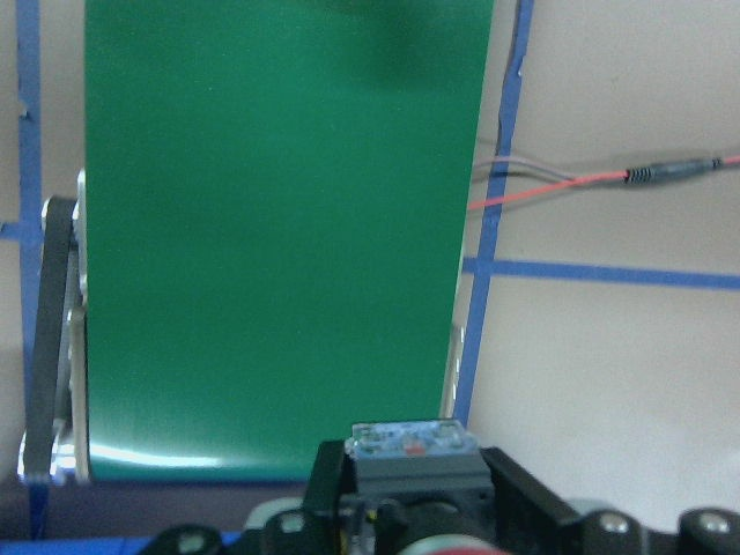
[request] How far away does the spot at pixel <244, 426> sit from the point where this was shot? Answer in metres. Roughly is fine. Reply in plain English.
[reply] Close to 0.26 m.
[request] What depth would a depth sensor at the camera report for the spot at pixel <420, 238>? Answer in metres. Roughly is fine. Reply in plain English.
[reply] Maybe 0.25 m.
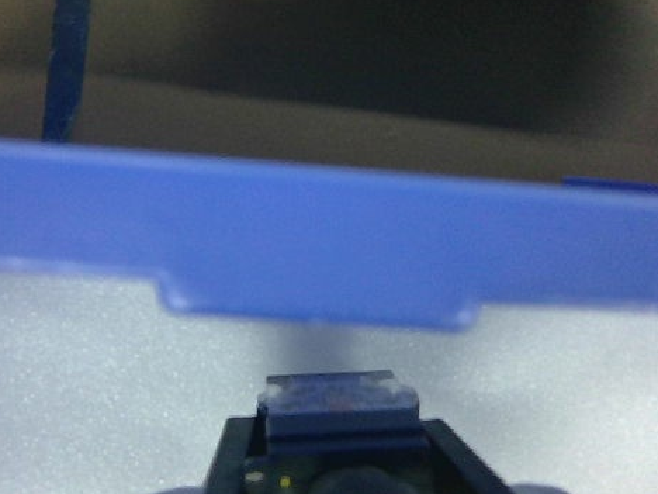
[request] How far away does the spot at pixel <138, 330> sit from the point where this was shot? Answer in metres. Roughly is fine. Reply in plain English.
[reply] Close to 0.18 m.
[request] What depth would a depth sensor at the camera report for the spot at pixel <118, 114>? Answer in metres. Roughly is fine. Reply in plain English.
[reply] Maybe 0.19 m.
